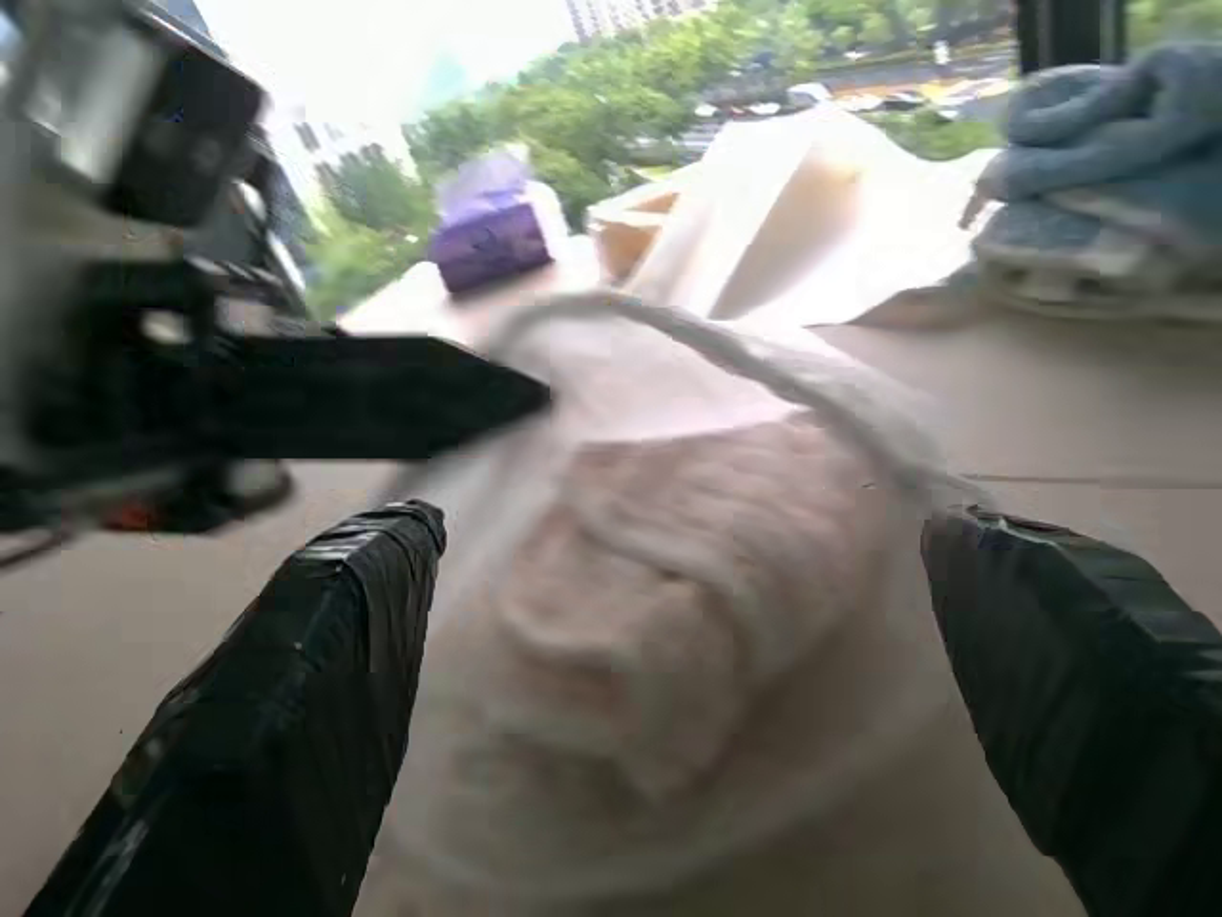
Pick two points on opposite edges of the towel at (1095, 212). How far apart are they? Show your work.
Actual size ≈ 10.3 cm
Opposite edges: (1095, 67), (1095, 318)
Size in pixels = 318 − 67 = 251 px
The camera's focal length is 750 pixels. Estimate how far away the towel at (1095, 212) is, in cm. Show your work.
Distance from the camera = focal length × actual size / size in pixels = 750 × 10.3 / 251 = 30.8 cm
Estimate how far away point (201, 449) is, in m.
0.160
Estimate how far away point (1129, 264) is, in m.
0.296
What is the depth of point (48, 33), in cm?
13.9
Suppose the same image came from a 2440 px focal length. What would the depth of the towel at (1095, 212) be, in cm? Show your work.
Distance from the camera = focal length × actual size / size in pixels = 2440 × 10.3 / 251 = 100.1 cm
